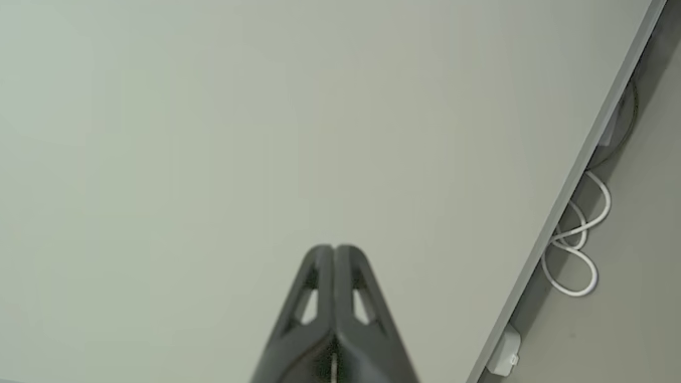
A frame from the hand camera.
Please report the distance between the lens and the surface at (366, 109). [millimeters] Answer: I'd say 713 mm.
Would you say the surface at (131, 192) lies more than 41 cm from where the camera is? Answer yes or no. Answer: Yes
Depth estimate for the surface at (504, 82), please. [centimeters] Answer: 71.0 cm from the camera.
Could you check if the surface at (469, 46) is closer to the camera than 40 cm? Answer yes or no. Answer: No
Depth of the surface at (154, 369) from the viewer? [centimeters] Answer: 88.8 cm from the camera.
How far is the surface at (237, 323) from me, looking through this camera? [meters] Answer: Maybe 0.855 m.
